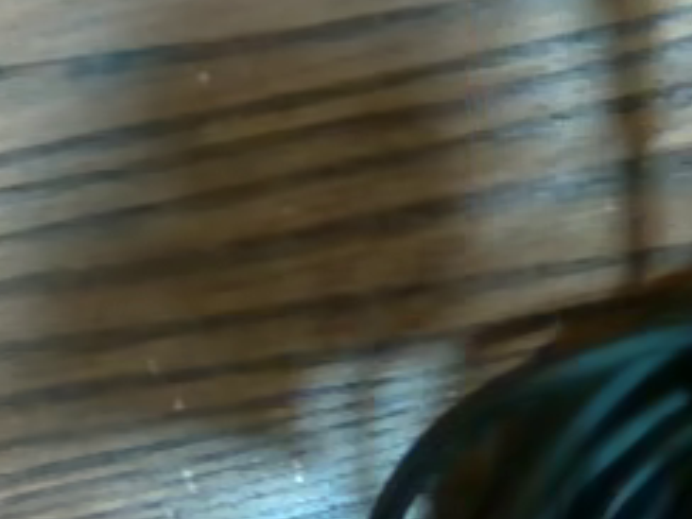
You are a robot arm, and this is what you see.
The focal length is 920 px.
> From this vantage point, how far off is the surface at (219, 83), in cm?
10.1 centimetres
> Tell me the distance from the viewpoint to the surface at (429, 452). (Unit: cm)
10.7 centimetres
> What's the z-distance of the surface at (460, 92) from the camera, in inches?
4.0 inches
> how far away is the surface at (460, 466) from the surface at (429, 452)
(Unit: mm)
7 millimetres
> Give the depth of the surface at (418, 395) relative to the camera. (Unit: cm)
11.0 centimetres
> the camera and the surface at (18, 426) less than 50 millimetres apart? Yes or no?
no
